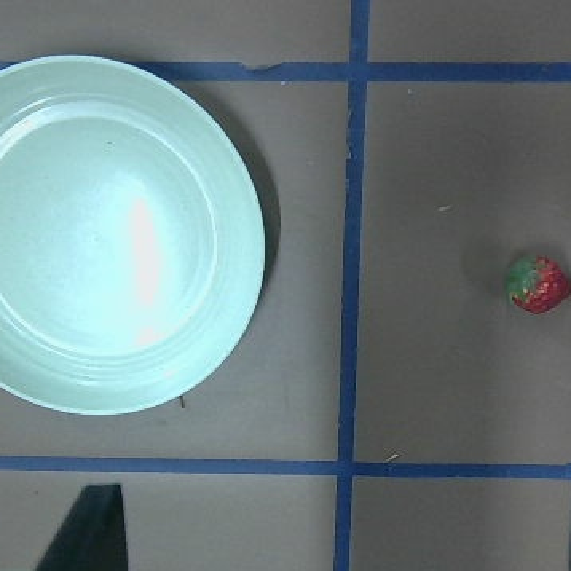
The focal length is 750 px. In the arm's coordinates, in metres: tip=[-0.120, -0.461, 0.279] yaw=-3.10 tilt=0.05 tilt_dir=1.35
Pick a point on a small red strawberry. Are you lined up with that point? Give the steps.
Small red strawberry: pixel (538, 283)
Spot straight below the gripper: (331, 259)
Gap right in the picture ≈ 0.112 m
Gap up in the picture ≈ -0.011 m
Picture right, in the arm's axes = (cos(yaw), sin(yaw)) = (cos(-3.10), sin(-3.10)) = (-0.999, -0.042)
Picture up, in the arm's axes = (-sin(yaw), cos(yaw)) = (0.042, -0.999)
Move = gap right * picture right + gap up * picture up = 0.112 * (-0.999, -0.042) + (-0.011) * (0.042, -0.999) = (-0.112, 0.006) m
Target = tip + move = (-0.120, -0.461) + (-0.112, 0.006) = (-0.232, -0.455) m
Length of the move = sqrt((-0.112)^2 + 0.006^2) = 0.112 m
Lined up (within 0.02 m)? 0.112 >= 0.02, so no
